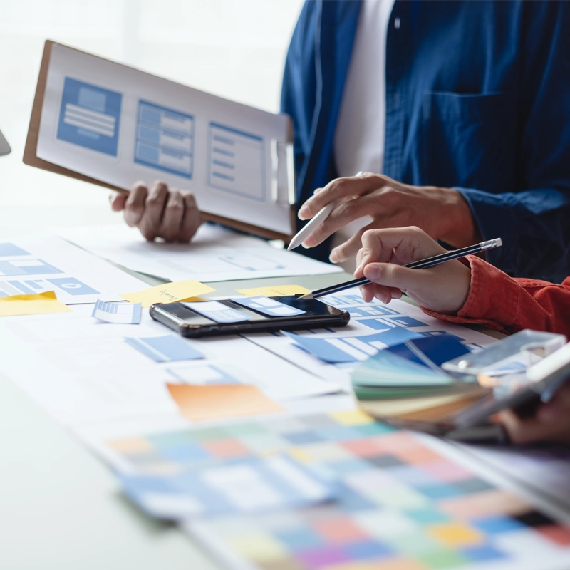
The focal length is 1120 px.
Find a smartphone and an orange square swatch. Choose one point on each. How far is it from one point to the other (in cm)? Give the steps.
Smartphone: pixel (250, 318), depth ≈ 86.9 cm
Orange square swatch: pixel (220, 401), depth ≈ 72.4 cm
Difference across the image ≈ 5.2 cm
Depth difference = 86.9 - 72.4 = 14.5 cm
Total distance = √(difference across the image² + depth difference²) = √(5.2² + 14.5²) = 15.4 cm
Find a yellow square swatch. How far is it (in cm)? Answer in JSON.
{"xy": [169, 293], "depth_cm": 95.7}
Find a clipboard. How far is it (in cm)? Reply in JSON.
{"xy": [83, 177], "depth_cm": 116.7}
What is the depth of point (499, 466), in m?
0.68
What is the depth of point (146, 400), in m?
0.72
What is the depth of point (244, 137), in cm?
130.8
